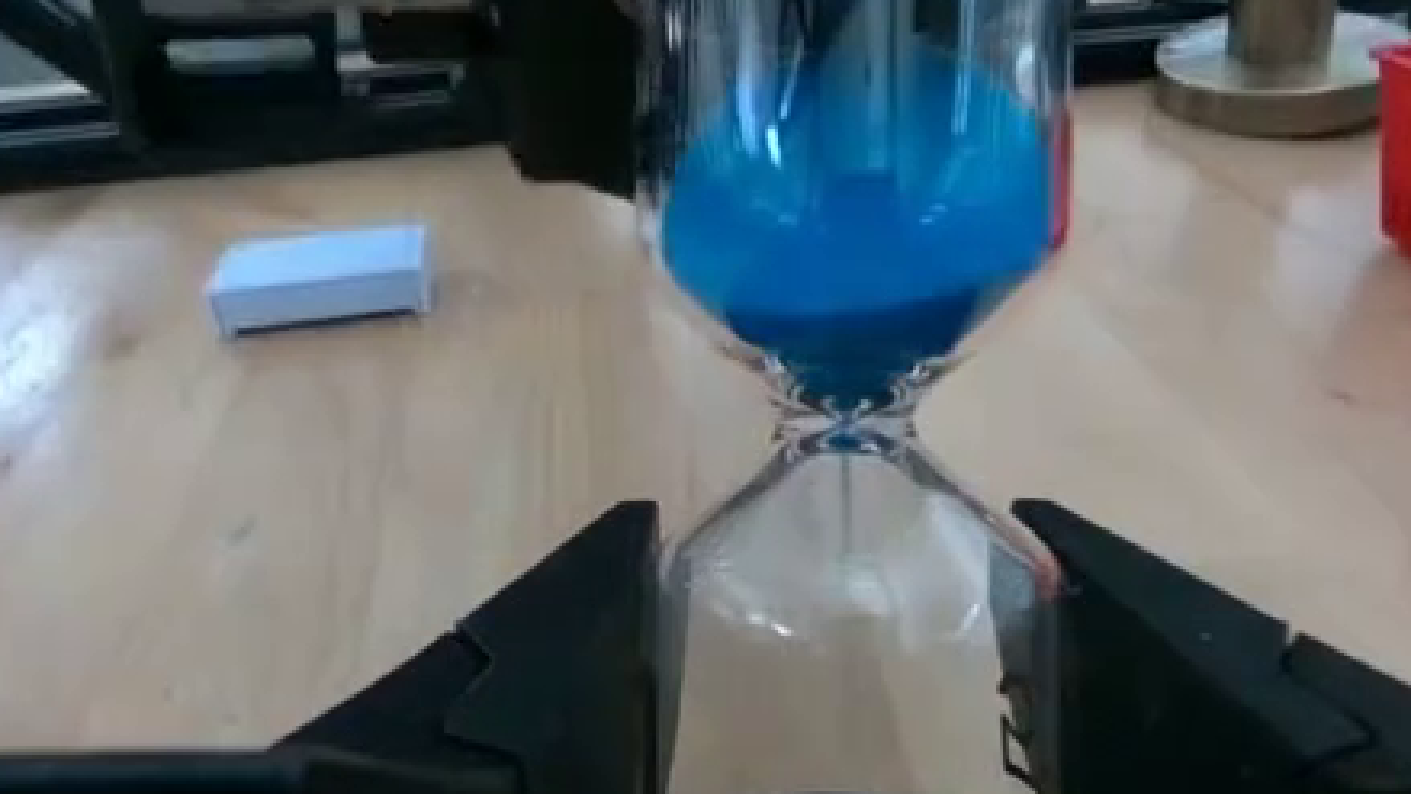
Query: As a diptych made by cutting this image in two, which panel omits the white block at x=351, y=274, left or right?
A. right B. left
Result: A. right
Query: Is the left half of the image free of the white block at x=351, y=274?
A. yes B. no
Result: B. no
